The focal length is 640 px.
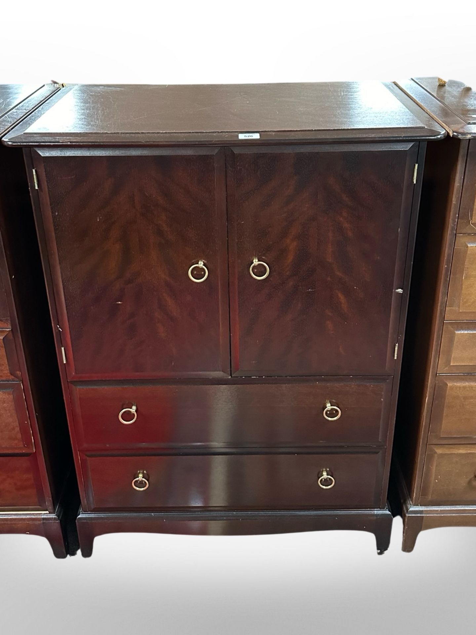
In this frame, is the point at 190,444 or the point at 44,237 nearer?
the point at 44,237

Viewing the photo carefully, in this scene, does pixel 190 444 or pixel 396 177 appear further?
pixel 190 444

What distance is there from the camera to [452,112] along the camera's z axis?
1.29 meters

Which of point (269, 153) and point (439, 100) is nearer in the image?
point (269, 153)

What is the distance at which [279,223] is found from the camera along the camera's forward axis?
125cm

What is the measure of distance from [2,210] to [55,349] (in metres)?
0.44

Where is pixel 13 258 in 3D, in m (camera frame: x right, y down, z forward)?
(-0.46, -0.12, 1.31)

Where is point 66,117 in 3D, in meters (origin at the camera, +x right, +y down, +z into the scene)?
(-0.34, -0.40, 1.28)

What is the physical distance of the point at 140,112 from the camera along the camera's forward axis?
1.33m

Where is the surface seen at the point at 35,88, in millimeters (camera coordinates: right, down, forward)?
(-504, -568, 1582)

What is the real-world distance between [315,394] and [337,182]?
0.49 meters

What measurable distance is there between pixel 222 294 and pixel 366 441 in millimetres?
506

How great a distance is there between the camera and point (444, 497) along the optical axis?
156 cm

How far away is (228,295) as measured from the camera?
4.32ft

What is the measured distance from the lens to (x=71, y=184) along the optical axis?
3.96 ft

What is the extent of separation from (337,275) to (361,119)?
31 centimetres

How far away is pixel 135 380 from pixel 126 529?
0.43m

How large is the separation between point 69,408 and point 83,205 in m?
0.48

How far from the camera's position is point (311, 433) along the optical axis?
1.48 metres

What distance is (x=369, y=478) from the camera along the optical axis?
1534 millimetres

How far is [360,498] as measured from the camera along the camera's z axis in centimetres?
156
